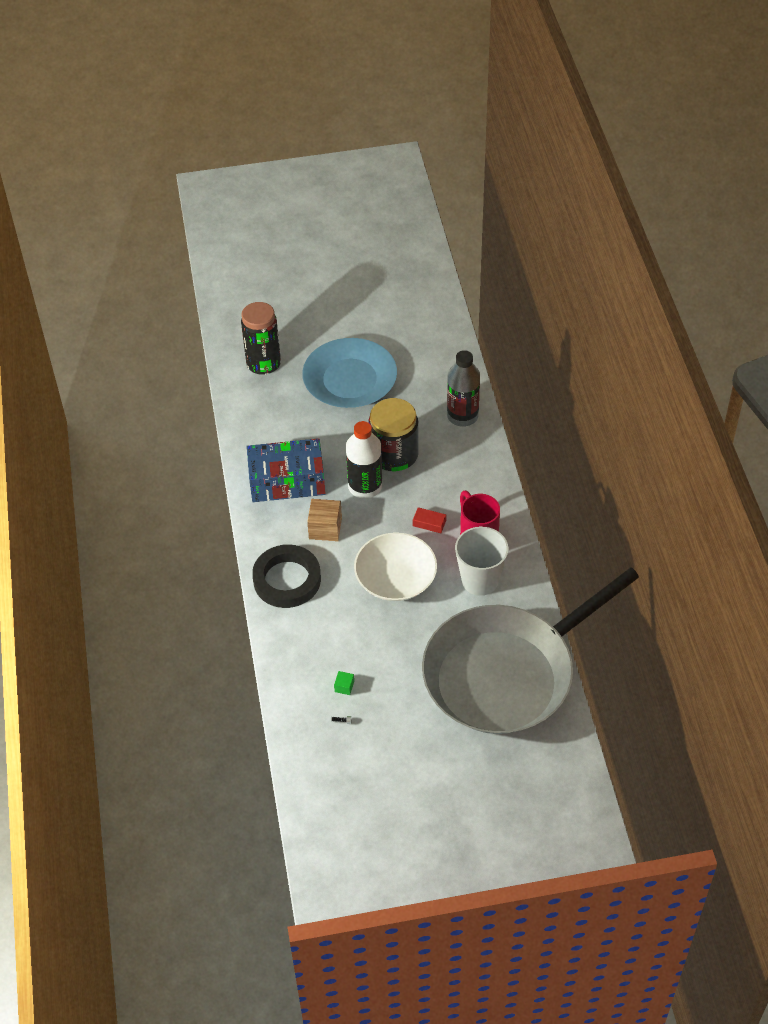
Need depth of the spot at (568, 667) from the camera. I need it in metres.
2.57
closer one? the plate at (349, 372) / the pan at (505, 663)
pan
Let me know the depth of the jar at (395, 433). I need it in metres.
2.79
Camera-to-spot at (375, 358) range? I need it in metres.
3.03
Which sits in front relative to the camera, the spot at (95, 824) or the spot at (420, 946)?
spot at (420, 946)
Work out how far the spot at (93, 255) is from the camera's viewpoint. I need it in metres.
4.27
